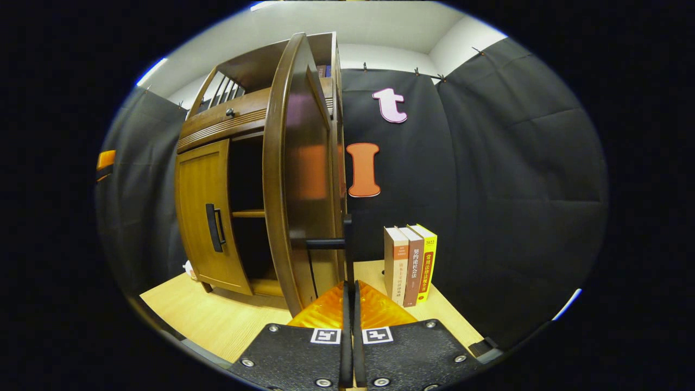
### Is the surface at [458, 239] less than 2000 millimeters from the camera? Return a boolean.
true

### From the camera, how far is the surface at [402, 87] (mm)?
947 millimeters

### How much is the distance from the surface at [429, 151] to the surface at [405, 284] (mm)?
850 millimeters

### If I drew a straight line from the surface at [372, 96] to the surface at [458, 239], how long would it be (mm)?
1178 millimeters

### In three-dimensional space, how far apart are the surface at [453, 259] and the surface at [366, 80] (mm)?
1504 millimeters

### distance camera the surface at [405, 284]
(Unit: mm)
466 millimeters

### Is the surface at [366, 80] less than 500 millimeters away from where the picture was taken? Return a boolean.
false

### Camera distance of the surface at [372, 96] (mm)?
942 millimeters

